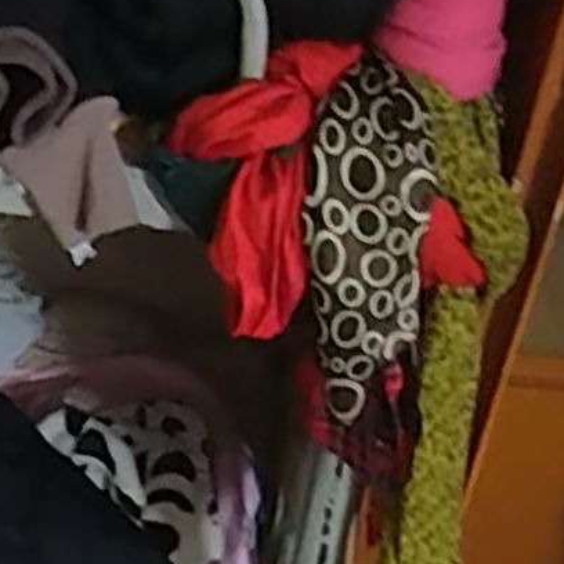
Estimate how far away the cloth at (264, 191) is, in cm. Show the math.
Endpoints: (305, 41), (235, 336)
Physical size ≈ 20.8 cm
Apparent size = √((305 − 235)² + (336 − 41)²) = 303 px
Focal length ≈ 1010 px
Depth = focal length × physical size / apparent size = 1010 × 20.8 / 303 = 69.3 cm
